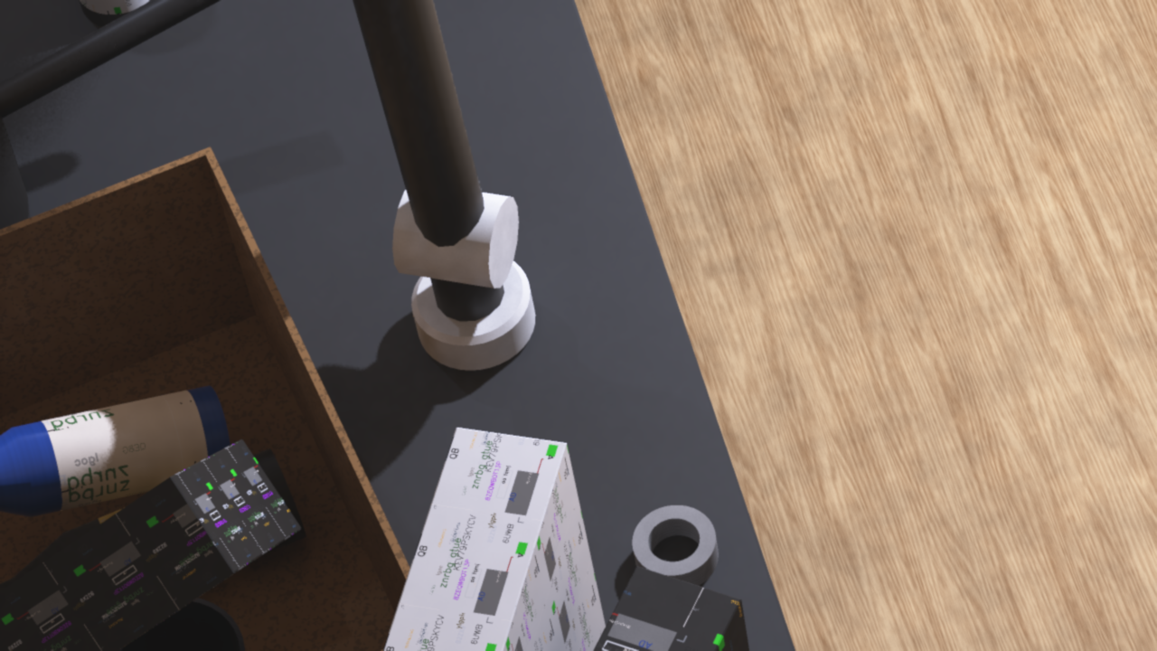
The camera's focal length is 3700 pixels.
How much distance separates the camera from the point at column 77, row 259 (metres)? -> 2.34
What's the distance between the point at column 473, row 92 and the point at column 379, row 632 (metres)? -> 0.44
The point at column 28, row 228 closer than 1 m to the lens? (Y/N) -> N
Checking: how far is the point at column 77, row 259 from the point at column 340, row 566 (metres)? -> 0.26
